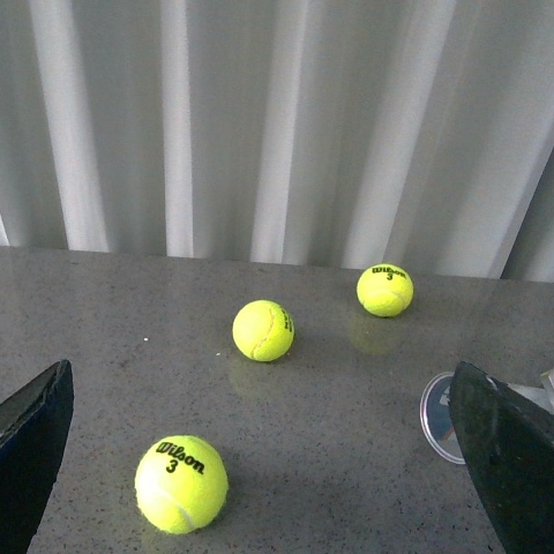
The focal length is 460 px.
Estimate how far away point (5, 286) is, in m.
0.620
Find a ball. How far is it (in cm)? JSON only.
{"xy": [181, 481], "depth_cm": 31.5}
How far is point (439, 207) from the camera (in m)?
0.662
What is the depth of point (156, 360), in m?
0.505
